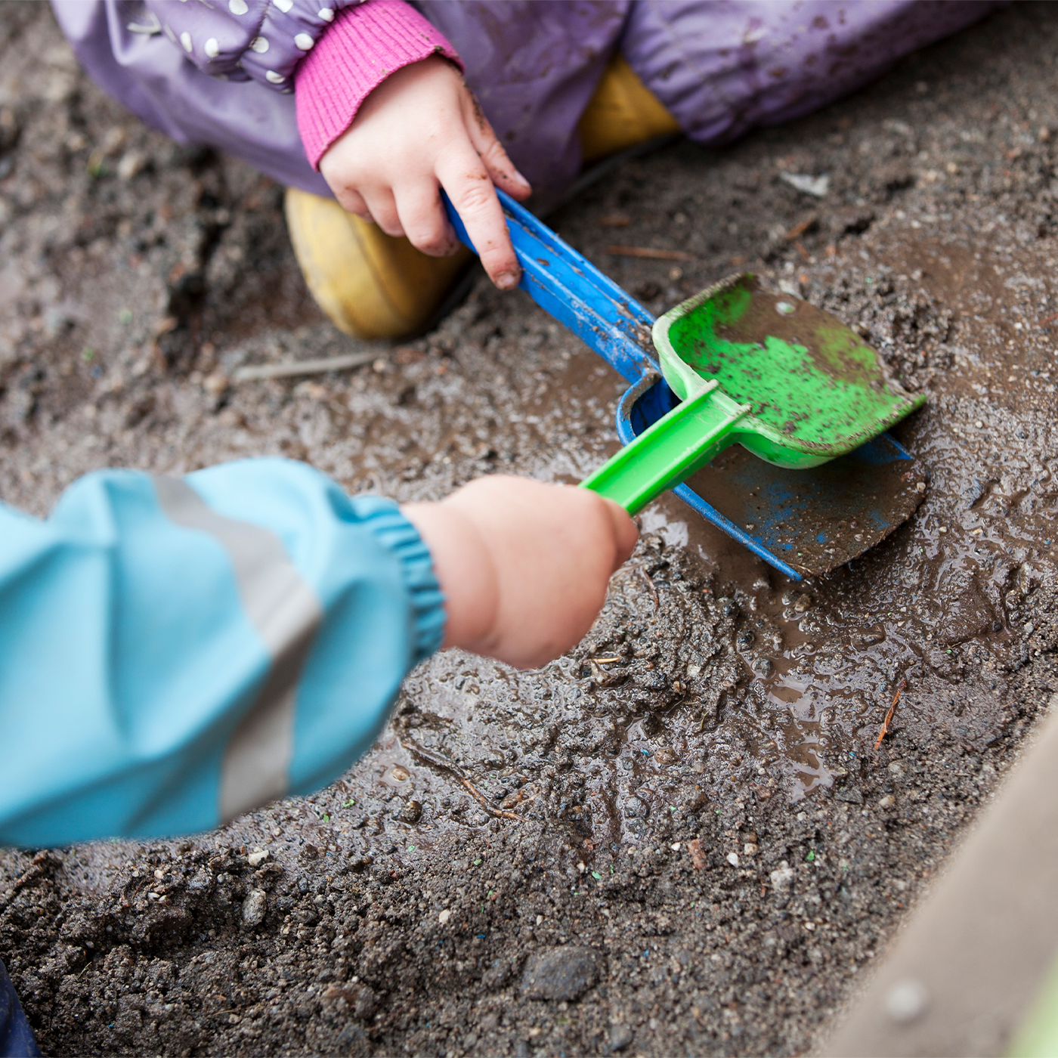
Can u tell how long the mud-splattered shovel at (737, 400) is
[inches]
Best guess, 8.5 inches.
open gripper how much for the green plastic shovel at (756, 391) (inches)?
About 2.9 inches, judging by the image.
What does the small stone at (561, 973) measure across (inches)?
Something like 0.7 inches.
